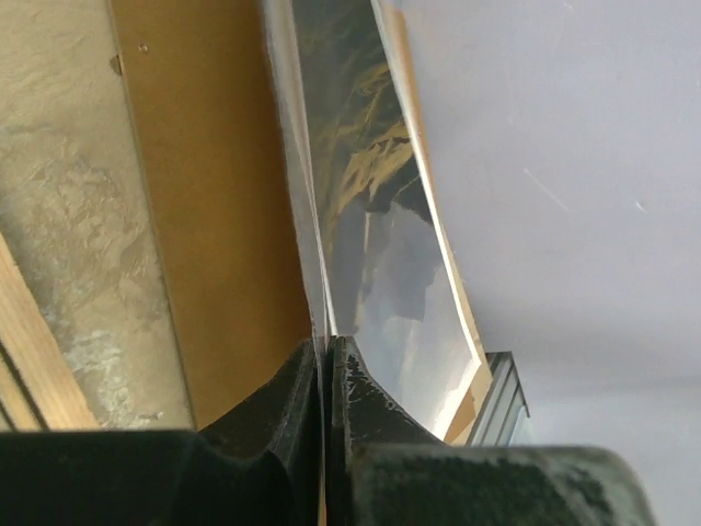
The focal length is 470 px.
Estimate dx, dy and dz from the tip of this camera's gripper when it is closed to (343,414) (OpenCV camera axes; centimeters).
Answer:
(0.5, 0.1, -6.4)

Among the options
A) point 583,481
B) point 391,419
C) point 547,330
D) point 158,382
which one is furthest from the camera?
point 547,330

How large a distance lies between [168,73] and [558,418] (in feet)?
1.822

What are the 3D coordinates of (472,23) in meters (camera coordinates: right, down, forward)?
(0.110, -0.215, 0.422)

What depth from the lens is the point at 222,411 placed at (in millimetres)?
240

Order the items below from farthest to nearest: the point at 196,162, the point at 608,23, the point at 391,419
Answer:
the point at 608,23 → the point at 196,162 → the point at 391,419

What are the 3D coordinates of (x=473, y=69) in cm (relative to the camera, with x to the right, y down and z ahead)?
(11.6, -18.1, 44.0)

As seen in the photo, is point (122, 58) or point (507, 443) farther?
point (507, 443)

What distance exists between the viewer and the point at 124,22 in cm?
22.3

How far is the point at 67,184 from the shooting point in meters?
0.195

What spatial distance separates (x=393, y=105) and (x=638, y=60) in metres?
0.198

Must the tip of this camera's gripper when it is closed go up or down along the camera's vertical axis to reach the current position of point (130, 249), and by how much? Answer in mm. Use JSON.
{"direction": "up", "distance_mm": 33}

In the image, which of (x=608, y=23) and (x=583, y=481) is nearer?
(x=583, y=481)

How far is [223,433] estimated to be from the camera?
0.075 m

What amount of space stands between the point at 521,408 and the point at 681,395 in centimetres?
17.1

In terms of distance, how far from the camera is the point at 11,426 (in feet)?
0.555

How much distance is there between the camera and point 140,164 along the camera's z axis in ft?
0.729

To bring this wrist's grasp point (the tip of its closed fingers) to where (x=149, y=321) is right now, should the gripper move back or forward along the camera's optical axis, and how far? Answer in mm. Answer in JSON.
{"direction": "forward", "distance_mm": 68}

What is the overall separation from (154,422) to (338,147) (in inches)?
8.51

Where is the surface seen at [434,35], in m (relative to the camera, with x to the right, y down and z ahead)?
(0.079, -0.215, 0.444)

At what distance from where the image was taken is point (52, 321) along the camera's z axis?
184 millimetres

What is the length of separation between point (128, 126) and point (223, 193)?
5.7 centimetres

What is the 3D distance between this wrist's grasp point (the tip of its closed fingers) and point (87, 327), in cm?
11.3

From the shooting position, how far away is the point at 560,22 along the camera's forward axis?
1.271 ft

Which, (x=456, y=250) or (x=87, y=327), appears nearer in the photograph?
(x=87, y=327)

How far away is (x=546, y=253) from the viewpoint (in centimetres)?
48.2

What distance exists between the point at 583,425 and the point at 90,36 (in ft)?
1.962
